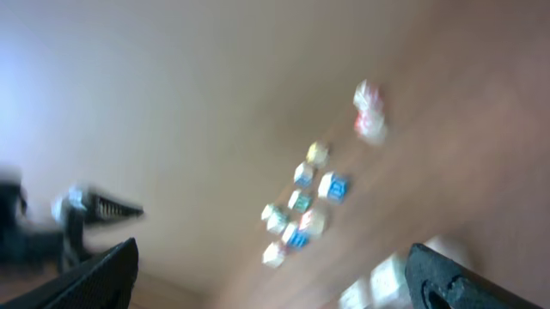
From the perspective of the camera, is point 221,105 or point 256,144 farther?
point 256,144

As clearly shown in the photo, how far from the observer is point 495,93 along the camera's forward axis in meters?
0.269

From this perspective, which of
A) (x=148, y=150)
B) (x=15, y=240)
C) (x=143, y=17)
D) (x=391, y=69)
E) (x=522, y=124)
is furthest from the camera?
(x=148, y=150)

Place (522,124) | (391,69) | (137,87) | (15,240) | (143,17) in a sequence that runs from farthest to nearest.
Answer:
1. (137,87)
2. (143,17)
3. (391,69)
4. (15,240)
5. (522,124)

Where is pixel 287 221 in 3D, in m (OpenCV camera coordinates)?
(0.033, 0.149, 0.614)

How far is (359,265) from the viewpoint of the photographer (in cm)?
34.5

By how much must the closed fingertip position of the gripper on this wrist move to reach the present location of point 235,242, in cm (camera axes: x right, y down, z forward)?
(-11.7, 25.1, 80.2)

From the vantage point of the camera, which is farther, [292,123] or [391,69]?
[292,123]

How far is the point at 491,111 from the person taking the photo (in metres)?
0.266

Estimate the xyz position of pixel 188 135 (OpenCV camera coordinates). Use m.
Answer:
(-0.205, -0.045, 0.682)

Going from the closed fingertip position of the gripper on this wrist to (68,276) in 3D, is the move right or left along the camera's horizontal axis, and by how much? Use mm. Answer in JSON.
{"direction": "left", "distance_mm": 49}

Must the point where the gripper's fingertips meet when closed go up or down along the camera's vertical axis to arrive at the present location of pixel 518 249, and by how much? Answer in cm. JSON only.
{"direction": "down", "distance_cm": 3.3}

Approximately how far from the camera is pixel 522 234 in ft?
0.648

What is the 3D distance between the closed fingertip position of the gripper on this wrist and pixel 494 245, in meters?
0.209

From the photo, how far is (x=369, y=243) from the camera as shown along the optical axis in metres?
0.345

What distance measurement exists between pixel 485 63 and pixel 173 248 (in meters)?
0.948

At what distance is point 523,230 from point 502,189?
3.7 cm

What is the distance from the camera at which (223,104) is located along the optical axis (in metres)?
0.629

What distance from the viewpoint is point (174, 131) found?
0.679m

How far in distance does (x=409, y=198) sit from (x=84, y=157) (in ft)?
2.555

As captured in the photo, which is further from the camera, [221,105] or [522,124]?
[221,105]

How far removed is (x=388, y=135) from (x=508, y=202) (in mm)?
207

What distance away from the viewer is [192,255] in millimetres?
951

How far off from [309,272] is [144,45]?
0.536 metres

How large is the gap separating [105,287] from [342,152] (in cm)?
49.1

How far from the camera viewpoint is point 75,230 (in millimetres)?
350

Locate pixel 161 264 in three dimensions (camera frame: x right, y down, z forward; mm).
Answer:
(-396, 399, 994)
